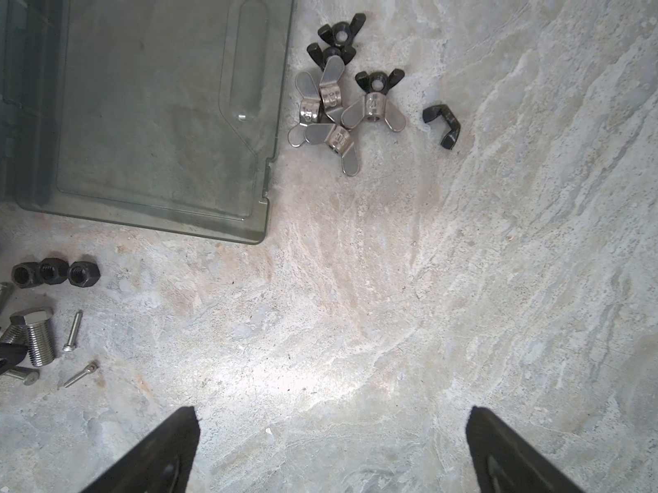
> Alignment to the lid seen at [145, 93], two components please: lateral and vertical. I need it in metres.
left by 0.165 / up by 0.104
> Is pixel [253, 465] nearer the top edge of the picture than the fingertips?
no
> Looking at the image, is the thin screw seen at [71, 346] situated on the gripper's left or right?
left
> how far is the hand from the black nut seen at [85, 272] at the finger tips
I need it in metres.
0.290
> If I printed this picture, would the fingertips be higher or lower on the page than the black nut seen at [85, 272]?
lower
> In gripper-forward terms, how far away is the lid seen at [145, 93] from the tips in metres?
0.230
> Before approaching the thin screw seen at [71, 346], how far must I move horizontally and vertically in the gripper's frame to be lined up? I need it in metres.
left by 0.245 / down by 0.097
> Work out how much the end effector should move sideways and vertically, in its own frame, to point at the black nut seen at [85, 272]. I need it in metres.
left by 0.230 / down by 0.038
